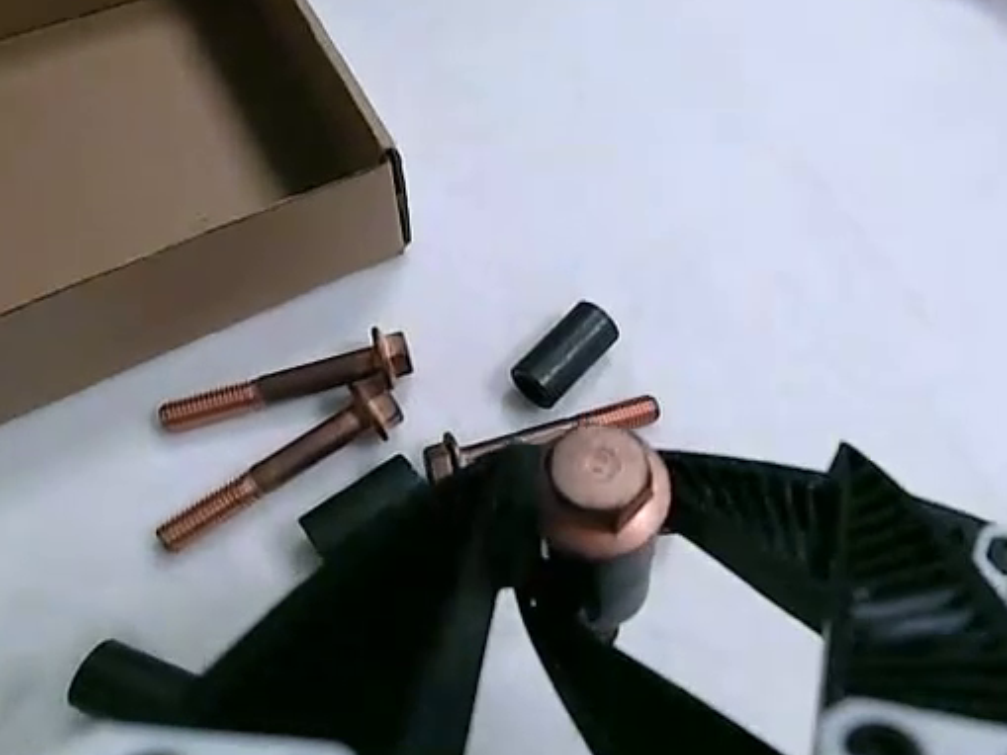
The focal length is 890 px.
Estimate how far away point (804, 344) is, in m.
0.31
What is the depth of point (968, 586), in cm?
9.6
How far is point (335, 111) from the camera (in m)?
0.30
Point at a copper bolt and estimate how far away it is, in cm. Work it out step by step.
Location: (380, 362)
Opposite edges: (179, 430), (407, 349)
Size in the image = sqrt((407 - 179)^2 + (430 - 349)^2) = 242 px
Physical size: about 7.2 cm
Depth = focal length * physical size / size in the image = 890 * 7.2 / 242 = 26.5 cm
